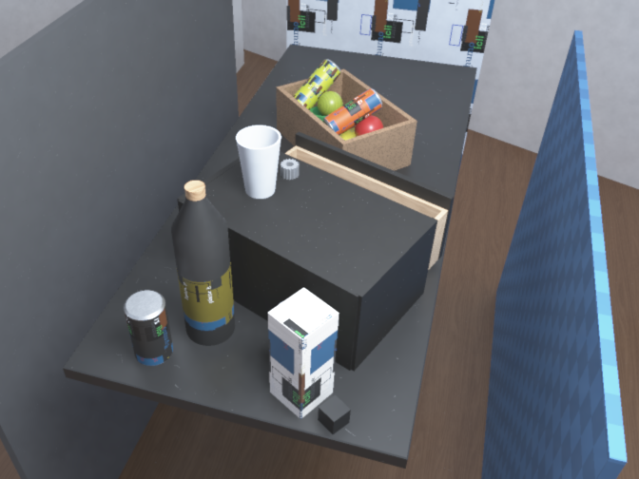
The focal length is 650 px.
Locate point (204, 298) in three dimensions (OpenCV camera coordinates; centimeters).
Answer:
(-18.6, 9.7, 104.6)

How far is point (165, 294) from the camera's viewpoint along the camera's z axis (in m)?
1.21

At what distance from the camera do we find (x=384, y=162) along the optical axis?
4.964 ft

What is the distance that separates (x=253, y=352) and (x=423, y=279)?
339 mm

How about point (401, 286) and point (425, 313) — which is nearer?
point (401, 286)

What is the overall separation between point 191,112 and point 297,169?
0.82 m

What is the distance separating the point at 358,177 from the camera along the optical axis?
4.249 ft

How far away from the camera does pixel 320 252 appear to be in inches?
41.38

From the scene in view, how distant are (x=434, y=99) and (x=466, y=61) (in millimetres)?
242

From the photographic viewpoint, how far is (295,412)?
1.02 m

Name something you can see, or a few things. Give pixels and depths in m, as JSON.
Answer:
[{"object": "cup", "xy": [259, 159], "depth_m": 1.089}, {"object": "can", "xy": [148, 327], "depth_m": 1.018}, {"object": "cube", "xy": [334, 414], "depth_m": 0.986}, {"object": "bottle", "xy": [203, 268], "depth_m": 1.003}]

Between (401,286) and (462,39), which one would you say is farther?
(462,39)

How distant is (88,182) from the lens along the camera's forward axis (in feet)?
4.63

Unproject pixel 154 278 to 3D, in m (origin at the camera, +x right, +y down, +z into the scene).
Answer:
(-0.320, 0.077, 1.243)

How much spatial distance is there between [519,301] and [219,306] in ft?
3.57

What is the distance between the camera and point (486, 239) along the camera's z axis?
2765mm

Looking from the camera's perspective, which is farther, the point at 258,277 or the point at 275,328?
the point at 258,277

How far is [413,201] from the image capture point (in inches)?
48.93
